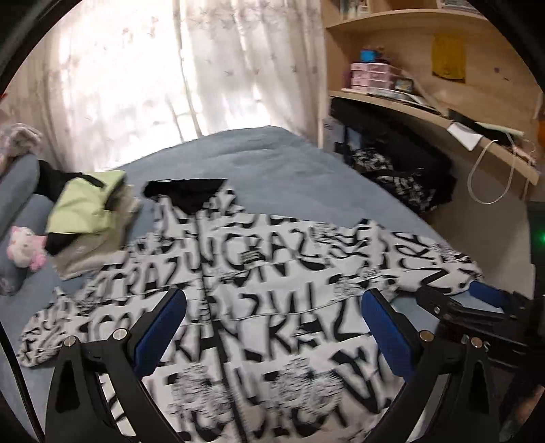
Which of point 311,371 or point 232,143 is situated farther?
point 232,143

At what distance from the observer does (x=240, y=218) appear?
0.52 m

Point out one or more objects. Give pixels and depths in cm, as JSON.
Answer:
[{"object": "printed jacket", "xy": [259, 290], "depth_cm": 37.1}, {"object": "blue bed", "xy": [259, 160], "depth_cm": 80.0}]

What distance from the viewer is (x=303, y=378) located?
23.4 centimetres

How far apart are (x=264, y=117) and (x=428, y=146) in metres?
1.00

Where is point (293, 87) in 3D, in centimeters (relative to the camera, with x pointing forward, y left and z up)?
(105.4, -13.7, 88.0)

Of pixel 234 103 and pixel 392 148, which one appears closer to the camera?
pixel 392 148

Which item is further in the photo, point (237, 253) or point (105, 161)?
point (105, 161)

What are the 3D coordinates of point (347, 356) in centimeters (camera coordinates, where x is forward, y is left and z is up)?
(23.6, -10.2, -16.7)

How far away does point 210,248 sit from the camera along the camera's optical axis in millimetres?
460

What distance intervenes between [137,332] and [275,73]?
1.39 m

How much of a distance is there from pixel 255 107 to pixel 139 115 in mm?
751

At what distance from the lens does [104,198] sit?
0.42 metres

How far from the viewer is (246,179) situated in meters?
0.69

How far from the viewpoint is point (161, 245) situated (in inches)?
18.44

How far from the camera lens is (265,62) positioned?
97.6 cm

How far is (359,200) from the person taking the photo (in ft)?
1.85

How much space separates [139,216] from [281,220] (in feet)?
1.50
